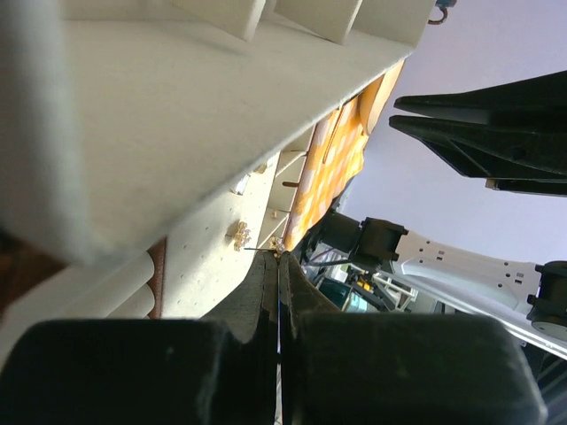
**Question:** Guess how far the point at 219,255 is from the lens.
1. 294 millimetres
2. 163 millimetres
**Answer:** 2

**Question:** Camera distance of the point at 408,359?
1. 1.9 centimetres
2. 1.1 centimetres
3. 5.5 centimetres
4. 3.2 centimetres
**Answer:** 4

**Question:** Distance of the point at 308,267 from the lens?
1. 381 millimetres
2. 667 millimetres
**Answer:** 2

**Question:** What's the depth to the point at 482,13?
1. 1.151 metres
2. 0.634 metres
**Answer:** 2

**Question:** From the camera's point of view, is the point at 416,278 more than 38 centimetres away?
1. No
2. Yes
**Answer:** 2

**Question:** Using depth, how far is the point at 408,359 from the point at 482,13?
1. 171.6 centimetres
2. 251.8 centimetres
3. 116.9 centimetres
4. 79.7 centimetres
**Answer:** 4

